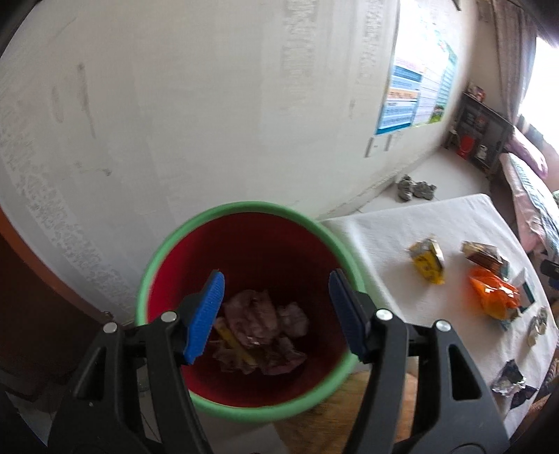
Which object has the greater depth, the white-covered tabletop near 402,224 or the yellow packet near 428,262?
The white-covered tabletop.
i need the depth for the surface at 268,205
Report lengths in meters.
0.271 m.
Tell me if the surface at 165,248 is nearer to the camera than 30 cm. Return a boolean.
True
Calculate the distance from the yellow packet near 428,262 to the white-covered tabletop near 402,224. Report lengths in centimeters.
9.4 cm.
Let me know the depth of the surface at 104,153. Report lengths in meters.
0.237 m.
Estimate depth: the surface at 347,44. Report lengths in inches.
14.2 in.
